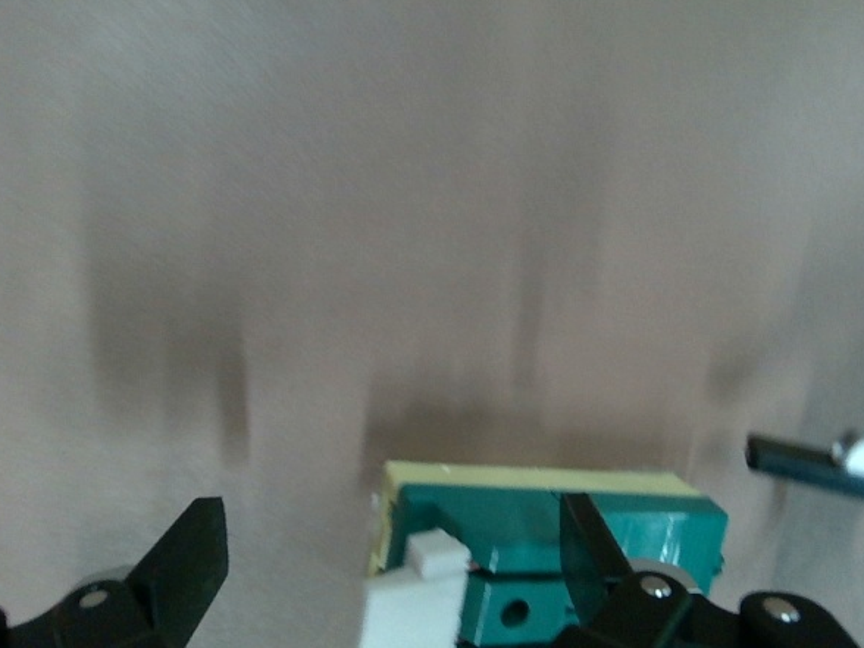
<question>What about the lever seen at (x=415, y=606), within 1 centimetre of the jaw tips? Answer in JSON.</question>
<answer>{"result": false}</answer>
